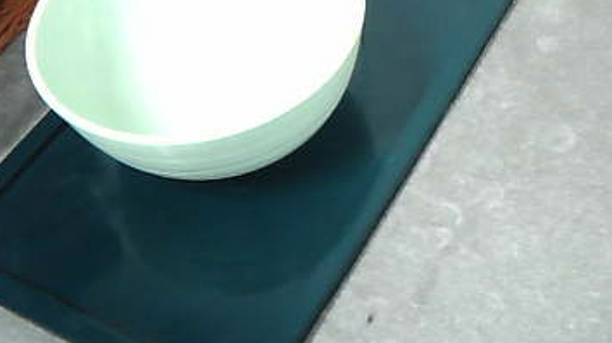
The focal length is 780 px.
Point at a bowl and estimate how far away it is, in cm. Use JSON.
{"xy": [193, 40], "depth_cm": 35.1}
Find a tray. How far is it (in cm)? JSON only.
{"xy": [197, 285], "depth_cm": 31.0}
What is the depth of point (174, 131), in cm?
34.1
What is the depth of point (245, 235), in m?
0.321
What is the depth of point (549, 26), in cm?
37.2
